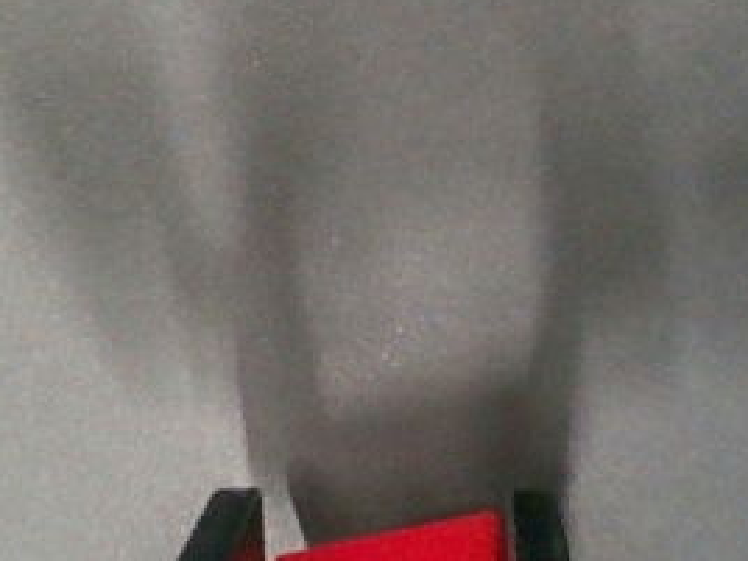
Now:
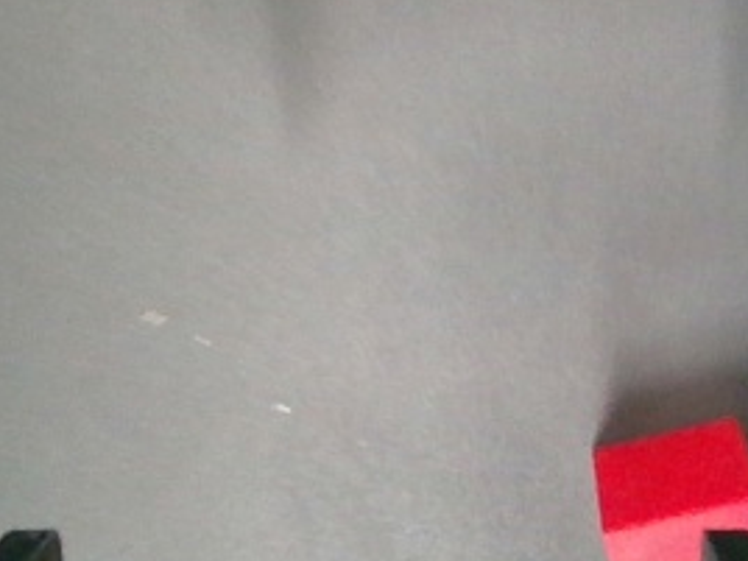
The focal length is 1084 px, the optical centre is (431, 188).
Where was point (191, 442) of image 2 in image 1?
out of view
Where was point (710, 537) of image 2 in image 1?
on the gripper
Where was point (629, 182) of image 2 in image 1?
[388, 232]
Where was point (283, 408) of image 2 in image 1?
out of view
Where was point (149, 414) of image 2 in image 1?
out of view
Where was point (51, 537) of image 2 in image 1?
on the gripper
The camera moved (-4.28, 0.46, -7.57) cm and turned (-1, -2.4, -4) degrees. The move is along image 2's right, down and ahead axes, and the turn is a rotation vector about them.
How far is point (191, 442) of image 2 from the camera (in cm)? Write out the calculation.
In image 1: out of view, so can't triangulate
Depth ~ 25.7 cm
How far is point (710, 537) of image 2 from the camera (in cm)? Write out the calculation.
In image 1: it moves with the camera, so can't triangulate
Depth ~ 14.4 cm
